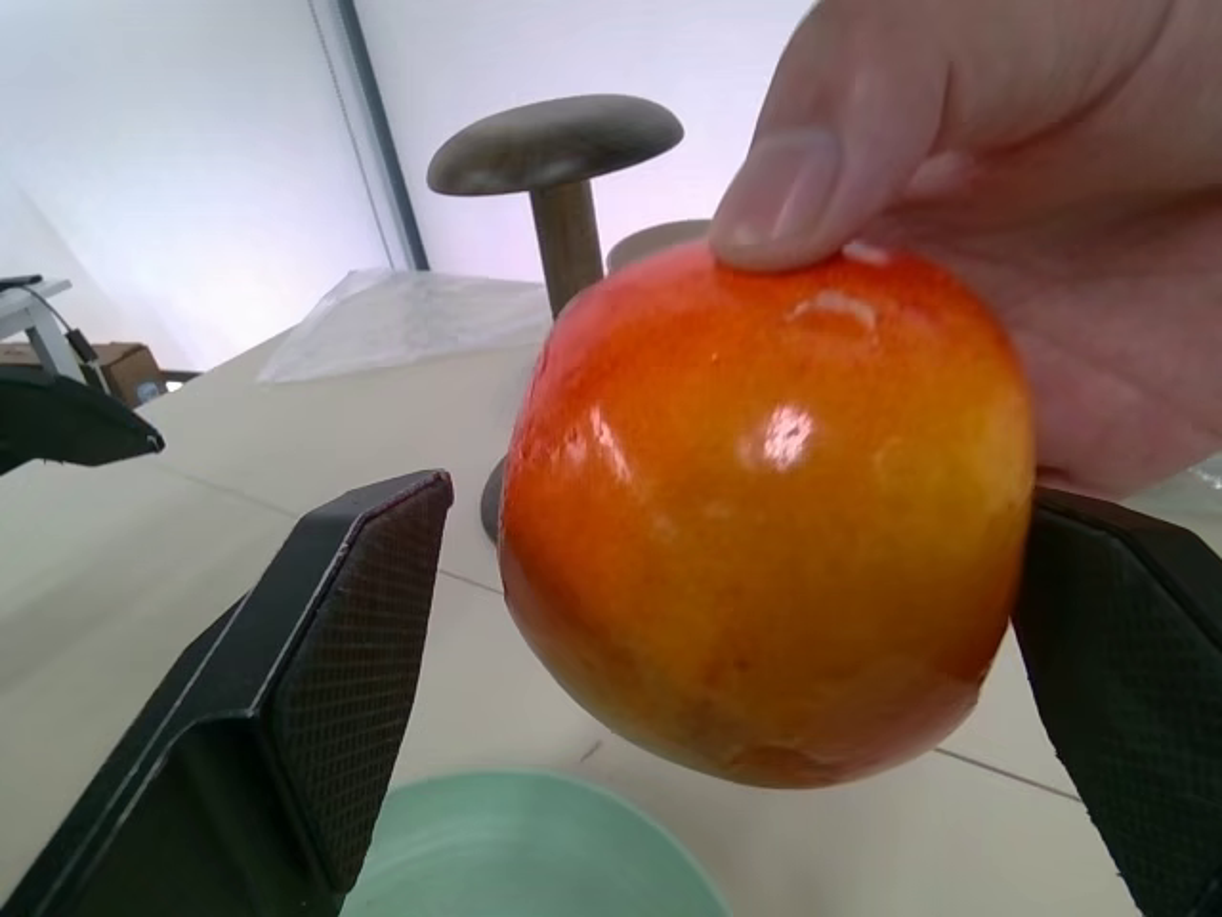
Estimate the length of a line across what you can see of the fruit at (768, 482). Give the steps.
Real size ≈ 6.1 cm
Edge pixels: (747, 781), (784, 274)
Size in the image = sqrt((784 - 747)^2 + (781 - 274)^2) = 508 px
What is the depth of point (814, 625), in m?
0.08
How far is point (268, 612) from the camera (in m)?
0.07
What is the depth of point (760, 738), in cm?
8.6
